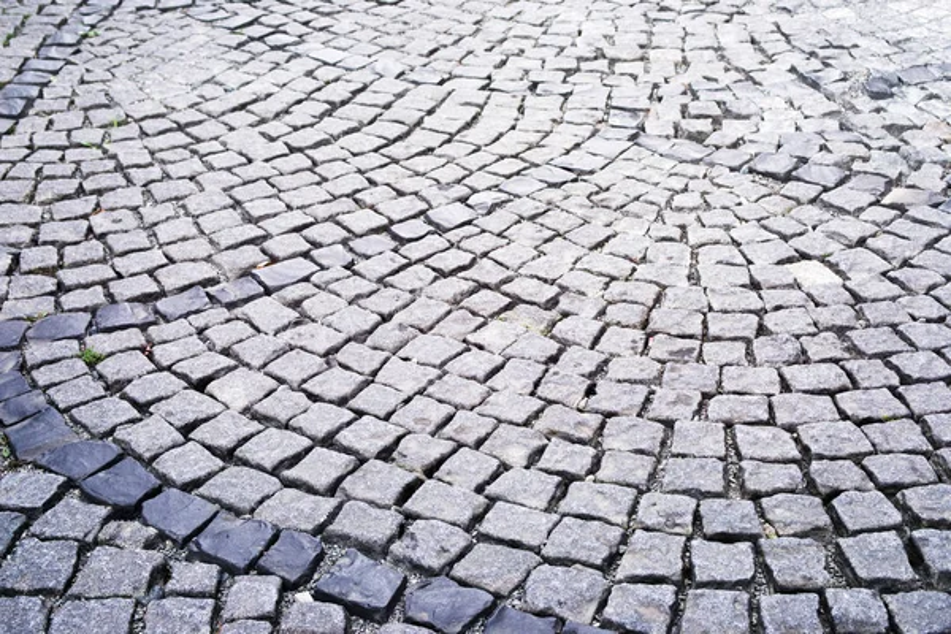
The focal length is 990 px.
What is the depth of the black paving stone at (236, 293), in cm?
480.5
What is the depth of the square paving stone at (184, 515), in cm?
356.4
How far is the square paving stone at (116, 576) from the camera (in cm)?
333.4
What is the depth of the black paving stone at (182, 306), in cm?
473.4
